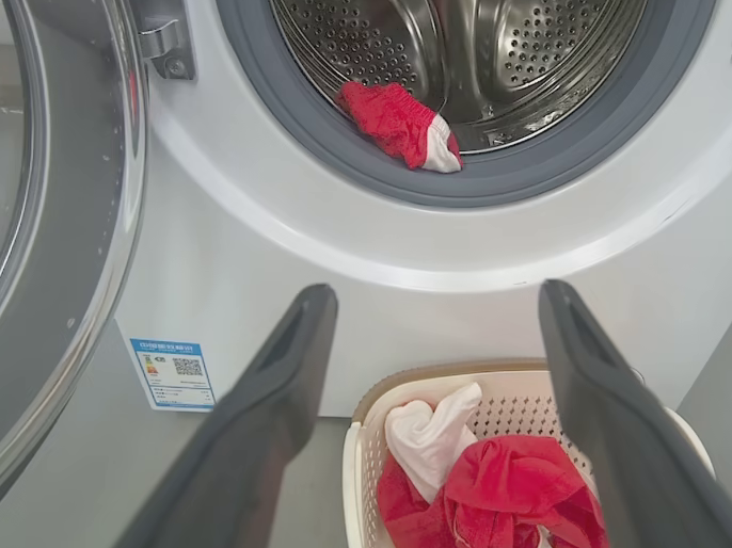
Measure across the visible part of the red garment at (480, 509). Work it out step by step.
True size ≈ 17.1 cm
Edge pixels: (395, 546), (576, 469)
Size in the image = √((576 − 395)² + (546 − 469)²) = 197 px
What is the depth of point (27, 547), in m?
0.45
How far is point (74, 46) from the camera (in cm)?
25.9
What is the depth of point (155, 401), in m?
0.54
